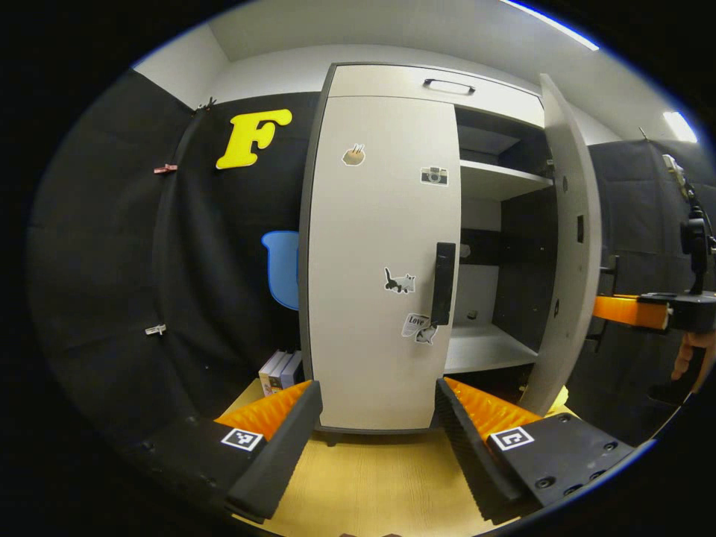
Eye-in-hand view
| point [235, 392] minus the dark vertical handle near [443, 283] depth | 50.2 centimeters |
| the shelves near [487, 347] vs point [347, 114] nearer camera | point [347, 114] |
| point [391, 242] observed depth | 38.8 centimeters |
